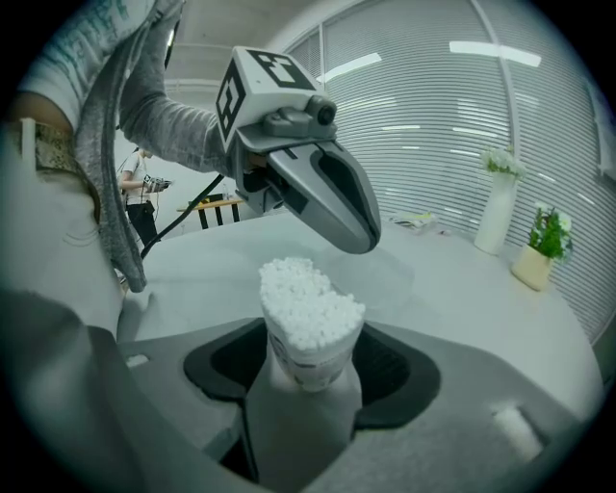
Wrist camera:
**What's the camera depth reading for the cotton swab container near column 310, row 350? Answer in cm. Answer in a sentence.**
I'd estimate 6.0 centimeters.

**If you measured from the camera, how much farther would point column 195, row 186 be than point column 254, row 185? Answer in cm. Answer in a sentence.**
Point column 195, row 186 is 190.2 centimeters farther back.

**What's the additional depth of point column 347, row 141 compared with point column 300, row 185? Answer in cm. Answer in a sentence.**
Point column 347, row 141 is farther by 72.2 centimeters.

